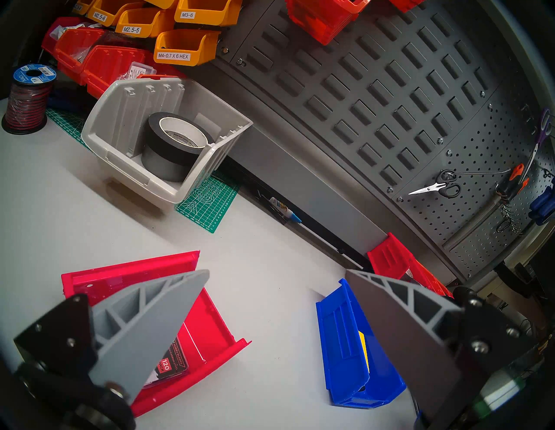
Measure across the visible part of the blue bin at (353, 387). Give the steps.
True size: about 19.7 cm
Edges: (317, 302), (377, 406)
Size in the image = sqrt((377 - 317)^2 + (406 - 302)^2) = 120 px
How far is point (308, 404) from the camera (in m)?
0.239
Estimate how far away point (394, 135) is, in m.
0.413
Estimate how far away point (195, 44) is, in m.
0.335
